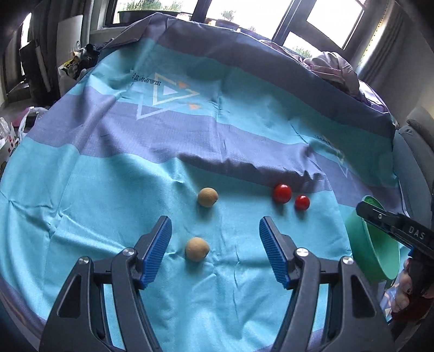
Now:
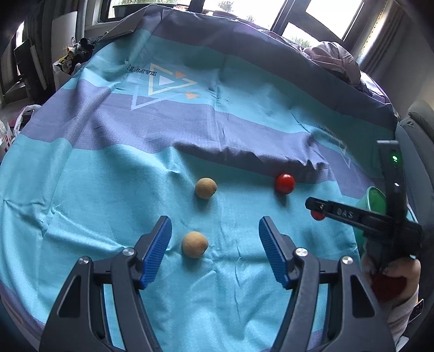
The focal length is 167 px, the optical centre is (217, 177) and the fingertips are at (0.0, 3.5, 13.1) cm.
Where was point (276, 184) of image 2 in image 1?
[274, 194]
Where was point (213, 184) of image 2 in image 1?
[215, 193]
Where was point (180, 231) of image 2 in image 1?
[184, 236]
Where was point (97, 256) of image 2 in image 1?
[100, 257]
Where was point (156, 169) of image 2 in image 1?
[162, 178]
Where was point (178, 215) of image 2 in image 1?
[182, 221]
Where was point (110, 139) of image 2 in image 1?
[117, 148]
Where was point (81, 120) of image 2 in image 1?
[88, 128]
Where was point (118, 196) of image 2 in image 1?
[125, 203]
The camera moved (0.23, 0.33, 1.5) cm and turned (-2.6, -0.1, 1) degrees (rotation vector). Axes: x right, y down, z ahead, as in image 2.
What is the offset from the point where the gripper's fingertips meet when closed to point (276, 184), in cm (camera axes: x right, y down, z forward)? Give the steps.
In image 1: (274, 194)
Lens distortion: small
Corrected for the turn = (274, 194) rotated by (2.6, 0.1, -1) degrees = (274, 185)
Shift in x = 274 - 276 = -2 px, too small to triangulate
Depth by eye ≈ 24.6 cm
Right of the camera ≈ 9.1 cm
Down from the camera ≈ 1.1 cm
From the fingertips = (right, down, depth) - fingertips = (9.1, 1.1, 24.6) - (0.0, 3.5, 13.1) = (9.1, -2.4, 11.5) cm
Between the fingers? no
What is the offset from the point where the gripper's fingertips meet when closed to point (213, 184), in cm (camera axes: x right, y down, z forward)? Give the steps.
In image 1: (215, 193)
Lens distortion: small
Corrected for the turn = (215, 193) rotated by (2.6, 0.1, -1) degrees = (216, 185)
Shift in x = 216 - 213 = 3 px, too small to triangulate
Depth by eye ≈ 20.0 cm
Right of the camera = (x - centre x) * depth / focal length = (213 - 217) * 20.0 / 167 = -0.5 cm
Down from the camera = (y - centre y) * depth / focal length = (184 - 177) * 20.0 / 167 = 0.8 cm
From the fingertips = (right, down, depth) - fingertips = (-0.5, 0.8, 20.0) - (0.0, 3.5, 13.1) = (-0.5, -2.7, 6.9) cm
Between the fingers? no
